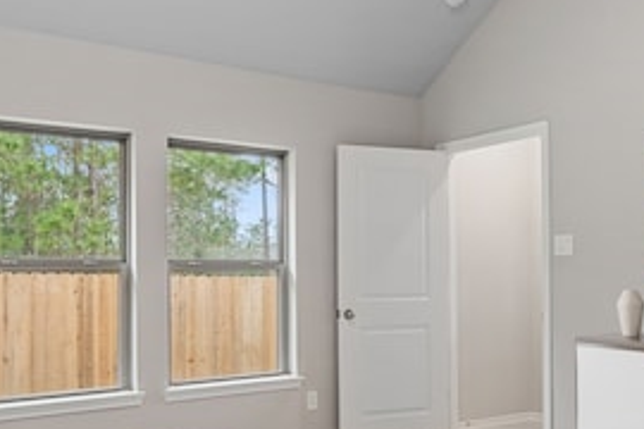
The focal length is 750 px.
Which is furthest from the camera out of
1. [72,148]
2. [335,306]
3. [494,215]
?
[494,215]

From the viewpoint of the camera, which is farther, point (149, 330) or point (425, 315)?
point (425, 315)

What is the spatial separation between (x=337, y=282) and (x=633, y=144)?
76.8 inches

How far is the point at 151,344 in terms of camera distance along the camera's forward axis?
422cm

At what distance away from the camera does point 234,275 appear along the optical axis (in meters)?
4.69

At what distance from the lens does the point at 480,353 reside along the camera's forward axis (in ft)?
19.1

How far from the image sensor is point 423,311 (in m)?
5.11

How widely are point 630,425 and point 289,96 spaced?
9.07ft

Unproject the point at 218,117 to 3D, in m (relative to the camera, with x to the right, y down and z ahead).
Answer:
(-0.63, -0.57, 4.56)

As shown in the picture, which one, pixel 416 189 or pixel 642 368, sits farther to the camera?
pixel 416 189

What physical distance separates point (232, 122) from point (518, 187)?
2.70 metres

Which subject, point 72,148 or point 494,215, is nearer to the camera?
point 72,148

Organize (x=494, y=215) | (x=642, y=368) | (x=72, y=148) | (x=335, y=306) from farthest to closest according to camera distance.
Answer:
1. (x=494, y=215)
2. (x=335, y=306)
3. (x=72, y=148)
4. (x=642, y=368)

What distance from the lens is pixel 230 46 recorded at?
4495mm

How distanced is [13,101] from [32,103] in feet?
0.31

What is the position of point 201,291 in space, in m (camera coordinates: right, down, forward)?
(-0.74, 0.48, 4.56)

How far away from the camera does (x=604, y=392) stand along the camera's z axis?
11.9ft

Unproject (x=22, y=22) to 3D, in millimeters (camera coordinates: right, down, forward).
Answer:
(-1543, -978, 3878)

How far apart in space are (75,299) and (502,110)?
2.87 meters

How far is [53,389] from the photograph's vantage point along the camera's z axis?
400cm

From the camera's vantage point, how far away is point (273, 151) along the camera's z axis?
4863mm

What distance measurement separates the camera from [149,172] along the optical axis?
4272 millimetres

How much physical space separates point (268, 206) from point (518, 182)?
236cm
